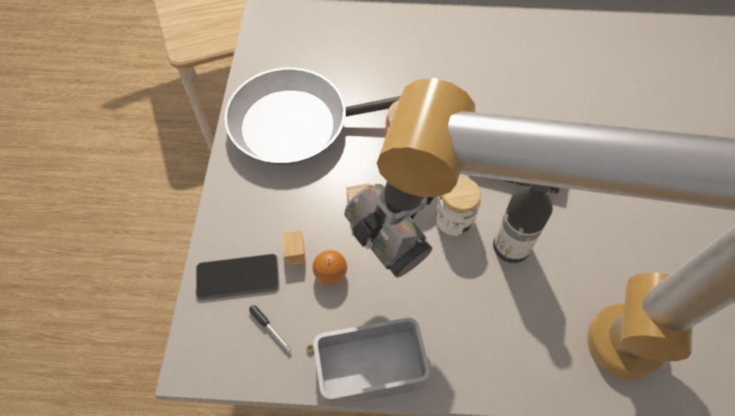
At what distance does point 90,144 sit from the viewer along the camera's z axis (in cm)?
213.2

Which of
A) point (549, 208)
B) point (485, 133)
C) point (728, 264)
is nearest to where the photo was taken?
point (485, 133)

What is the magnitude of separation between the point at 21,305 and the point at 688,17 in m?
2.032

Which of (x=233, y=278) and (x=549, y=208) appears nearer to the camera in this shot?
(x=549, y=208)

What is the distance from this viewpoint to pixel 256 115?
3.995 ft

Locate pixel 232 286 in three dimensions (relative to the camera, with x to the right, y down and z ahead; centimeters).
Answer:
(-23.6, 13.7, 102.4)

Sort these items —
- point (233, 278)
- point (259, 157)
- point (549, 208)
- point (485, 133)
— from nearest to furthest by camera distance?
point (485, 133)
point (549, 208)
point (233, 278)
point (259, 157)

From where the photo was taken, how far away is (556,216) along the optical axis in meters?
1.103

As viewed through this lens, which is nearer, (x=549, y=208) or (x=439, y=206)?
(x=549, y=208)

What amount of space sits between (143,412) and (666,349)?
140.4 cm

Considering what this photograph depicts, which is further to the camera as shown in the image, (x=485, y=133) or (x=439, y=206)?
(x=439, y=206)

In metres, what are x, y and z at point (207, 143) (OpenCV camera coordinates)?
(-0.565, -0.228, 2.064)

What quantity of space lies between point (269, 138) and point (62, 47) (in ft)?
5.433

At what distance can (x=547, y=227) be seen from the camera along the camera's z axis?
109.1 cm

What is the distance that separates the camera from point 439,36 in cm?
133.6

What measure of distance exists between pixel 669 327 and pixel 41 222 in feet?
6.289

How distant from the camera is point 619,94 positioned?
125.0 centimetres

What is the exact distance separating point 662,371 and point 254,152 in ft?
2.736

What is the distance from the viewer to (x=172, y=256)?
75.06 inches

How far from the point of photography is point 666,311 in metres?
0.788

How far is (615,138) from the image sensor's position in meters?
0.577

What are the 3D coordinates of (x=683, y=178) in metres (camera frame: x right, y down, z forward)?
(0.300, -0.028, 0.555)

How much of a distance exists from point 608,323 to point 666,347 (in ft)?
0.451
